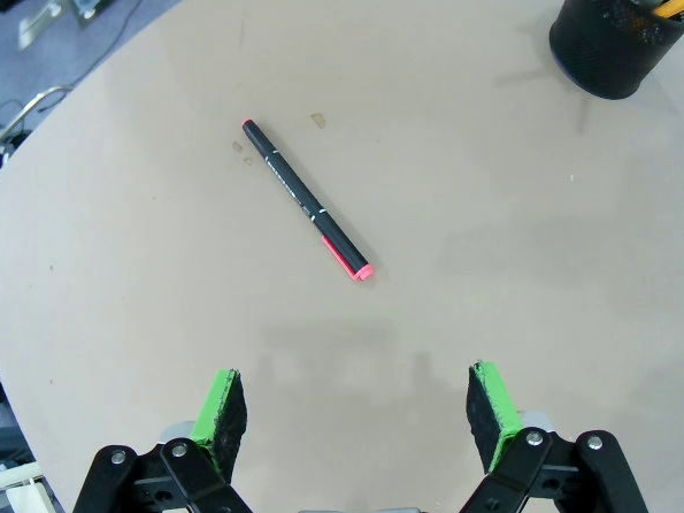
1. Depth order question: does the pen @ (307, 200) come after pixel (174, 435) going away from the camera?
yes
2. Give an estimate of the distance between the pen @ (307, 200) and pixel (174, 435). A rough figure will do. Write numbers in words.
one hundred seventy-one millimetres
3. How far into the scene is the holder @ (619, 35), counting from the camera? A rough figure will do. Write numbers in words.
one hundred seventy-eight millimetres
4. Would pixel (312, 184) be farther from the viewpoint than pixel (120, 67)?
no
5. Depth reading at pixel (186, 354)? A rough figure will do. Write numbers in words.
two hundred sixty millimetres
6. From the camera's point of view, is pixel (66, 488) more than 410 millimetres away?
no
